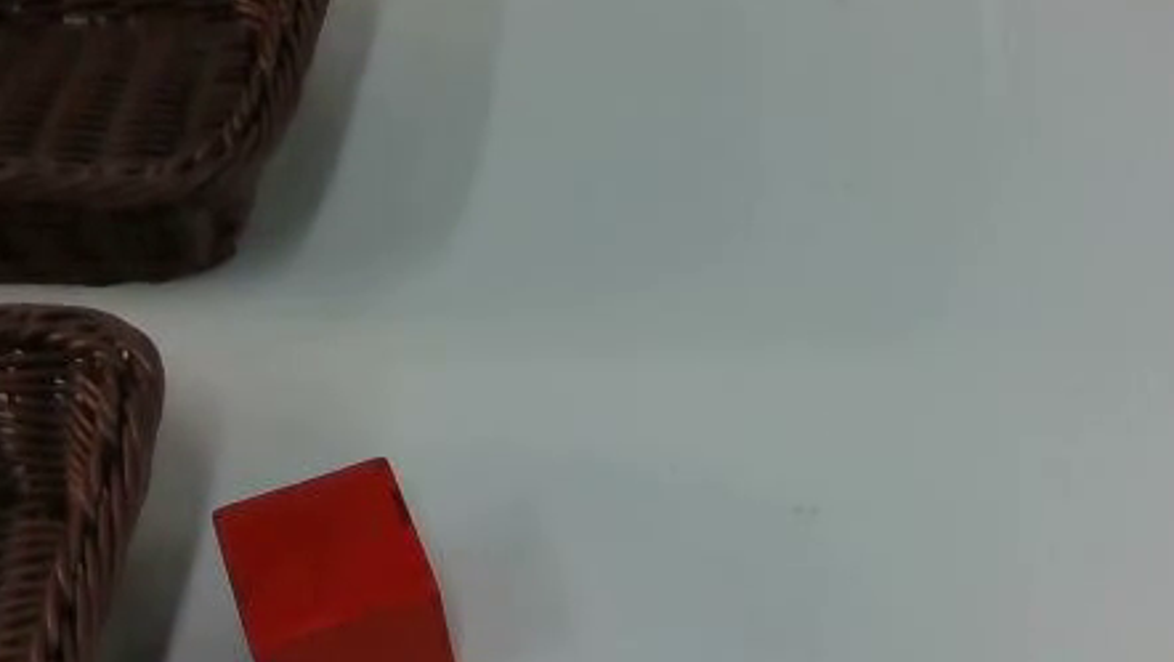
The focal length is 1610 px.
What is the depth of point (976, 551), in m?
0.472
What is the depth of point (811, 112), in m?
0.605
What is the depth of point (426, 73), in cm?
63.1
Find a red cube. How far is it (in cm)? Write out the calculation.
Pixel: (335, 599)
Opposite edges: (245, 629), (431, 567)
Size in the image = √((431 − 245)² + (629 − 567)²) = 196 px
True size ≈ 4.8 cm
Distance = focal length × true size ÷ size in the image = 1610 × 4.8 ÷ 196 = 39.4 cm
